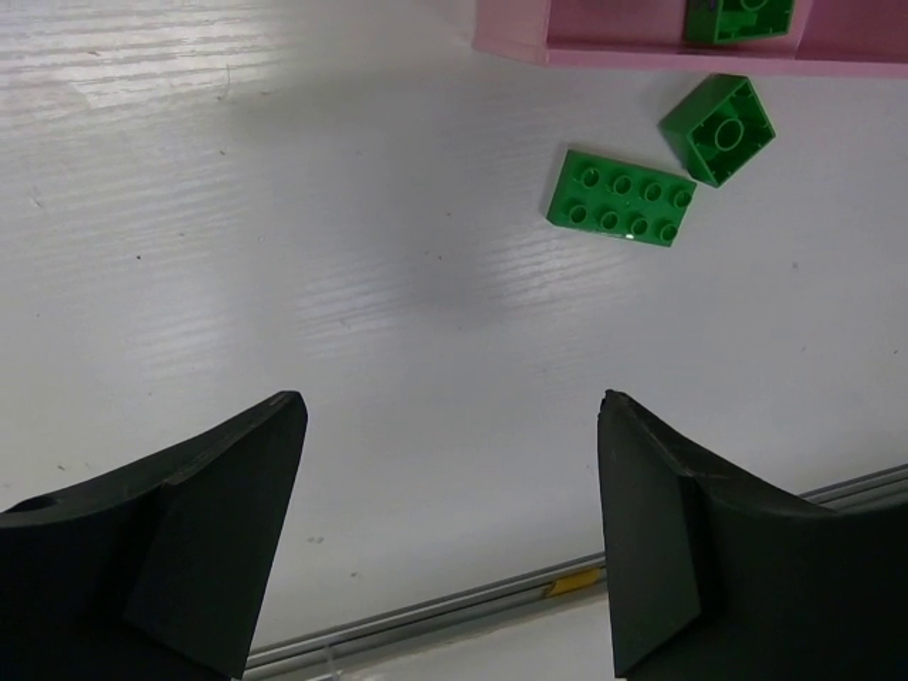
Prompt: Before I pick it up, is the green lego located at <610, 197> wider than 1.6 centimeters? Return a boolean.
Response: true

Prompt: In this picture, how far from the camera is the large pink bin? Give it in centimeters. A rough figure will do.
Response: 23 centimeters

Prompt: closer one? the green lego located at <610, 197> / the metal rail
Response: the green lego

